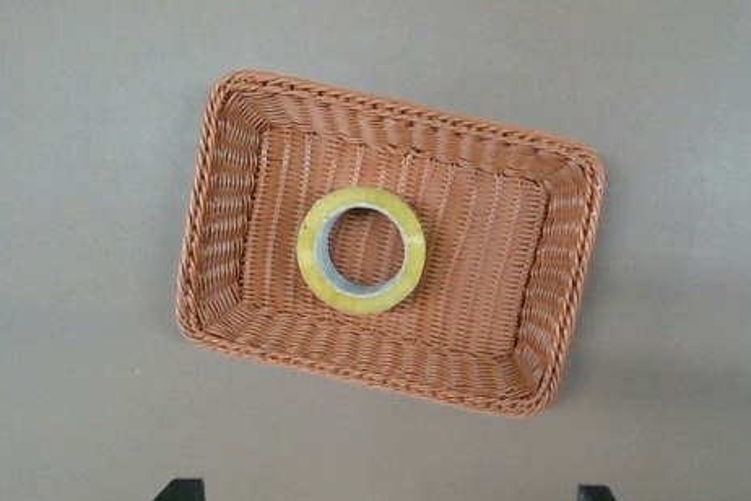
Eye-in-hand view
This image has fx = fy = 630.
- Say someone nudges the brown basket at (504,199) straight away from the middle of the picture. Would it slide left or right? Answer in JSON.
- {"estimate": "right"}
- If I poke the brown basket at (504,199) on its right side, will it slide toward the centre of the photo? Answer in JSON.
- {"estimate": "yes"}
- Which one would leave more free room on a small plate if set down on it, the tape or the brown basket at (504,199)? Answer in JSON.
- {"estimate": "the tape"}
